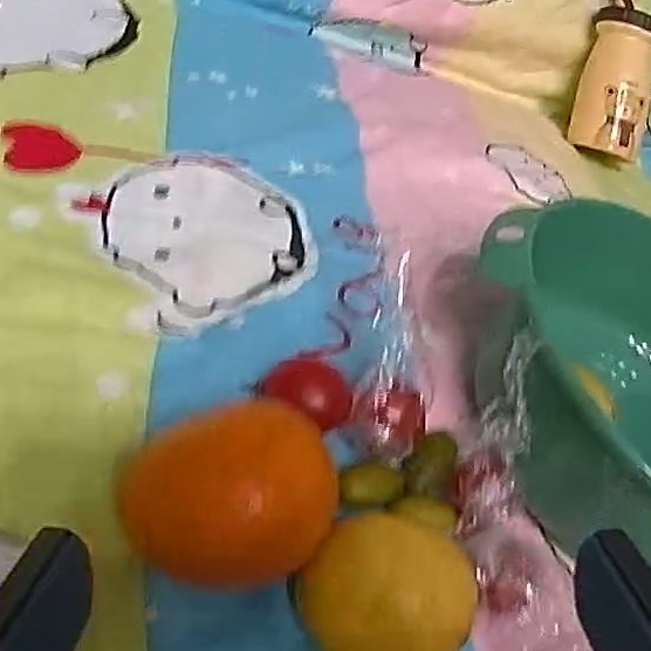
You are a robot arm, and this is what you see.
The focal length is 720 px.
If paper is unrolled rightward across the image from beyond both, which of the lemon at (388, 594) or the big orange at (232, 499) vanishes under it first? Return JSON.
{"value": "the big orange"}

If you removed whichever of the lemon or the big orange at (232, 499) is further left in the image, which would remain? Return JSON.
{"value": "the lemon"}

